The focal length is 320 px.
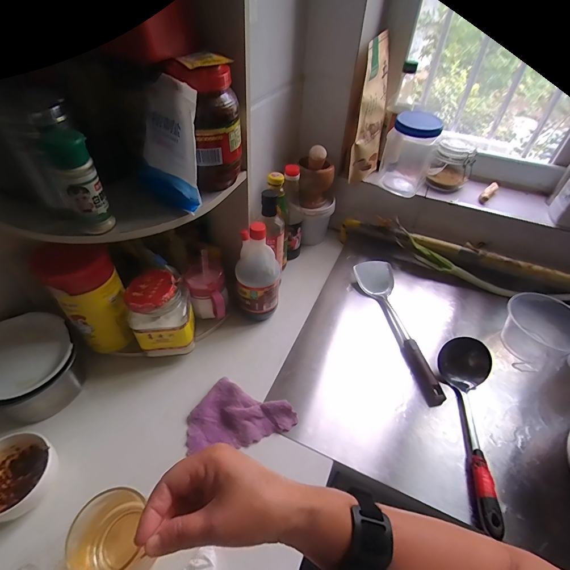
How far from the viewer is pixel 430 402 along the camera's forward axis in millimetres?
578

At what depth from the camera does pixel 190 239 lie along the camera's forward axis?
663mm

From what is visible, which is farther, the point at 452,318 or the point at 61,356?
the point at 452,318

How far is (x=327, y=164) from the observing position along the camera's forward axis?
75.3 cm

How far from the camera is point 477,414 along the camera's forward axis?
0.570 meters

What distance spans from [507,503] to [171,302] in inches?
23.59

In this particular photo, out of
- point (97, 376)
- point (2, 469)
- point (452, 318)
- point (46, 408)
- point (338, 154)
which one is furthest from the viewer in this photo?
point (338, 154)

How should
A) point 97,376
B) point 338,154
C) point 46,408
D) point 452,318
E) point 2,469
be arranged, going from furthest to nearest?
point 338,154 > point 452,318 > point 97,376 > point 46,408 > point 2,469

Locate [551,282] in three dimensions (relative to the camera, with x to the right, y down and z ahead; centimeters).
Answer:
(61.1, -0.6, 74.2)

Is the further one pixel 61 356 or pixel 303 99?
pixel 303 99

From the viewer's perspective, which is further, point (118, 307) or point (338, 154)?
point (338, 154)

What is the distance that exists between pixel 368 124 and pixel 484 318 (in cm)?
51.0

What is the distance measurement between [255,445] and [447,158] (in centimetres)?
73.8

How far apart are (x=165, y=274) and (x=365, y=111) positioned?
1.802 ft

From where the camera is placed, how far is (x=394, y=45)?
0.714m

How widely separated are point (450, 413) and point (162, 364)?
54.8 centimetres

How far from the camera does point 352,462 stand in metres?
0.504

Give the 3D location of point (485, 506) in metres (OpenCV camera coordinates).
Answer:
(0.283, 0.312, 0.456)

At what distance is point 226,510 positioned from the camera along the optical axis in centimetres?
23.7

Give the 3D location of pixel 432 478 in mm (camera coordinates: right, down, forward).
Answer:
(226, 296, 494)

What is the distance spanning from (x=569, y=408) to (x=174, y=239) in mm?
798

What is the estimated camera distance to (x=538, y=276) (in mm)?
746

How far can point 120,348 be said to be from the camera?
611 millimetres
